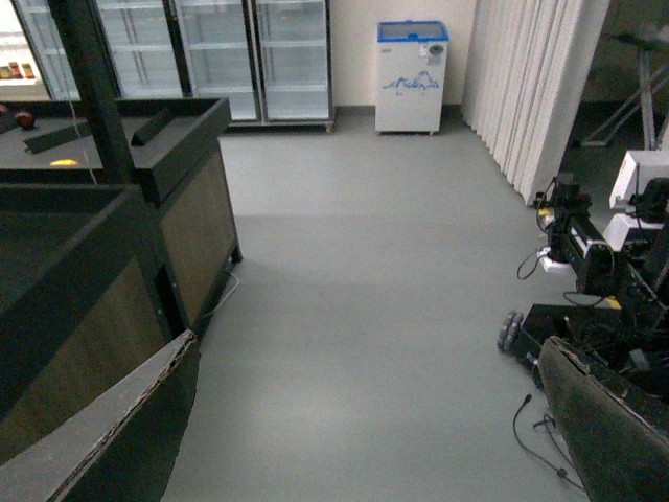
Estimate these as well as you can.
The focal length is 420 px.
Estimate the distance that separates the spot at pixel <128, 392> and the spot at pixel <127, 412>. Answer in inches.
0.2 in.

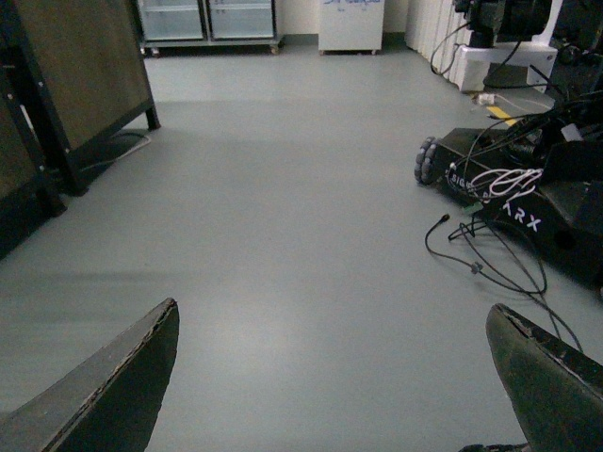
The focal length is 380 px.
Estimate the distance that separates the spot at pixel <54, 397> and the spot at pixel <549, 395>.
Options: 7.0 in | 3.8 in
3.8 in

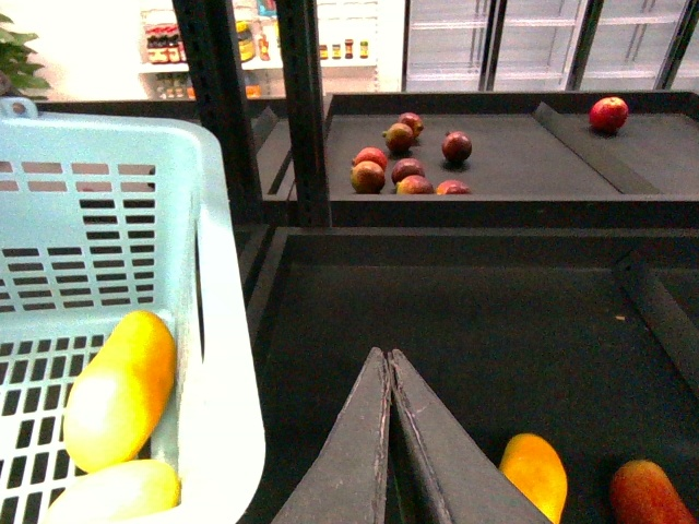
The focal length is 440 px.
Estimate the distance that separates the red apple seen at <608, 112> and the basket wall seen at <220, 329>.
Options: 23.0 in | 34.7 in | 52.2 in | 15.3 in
52.2 in

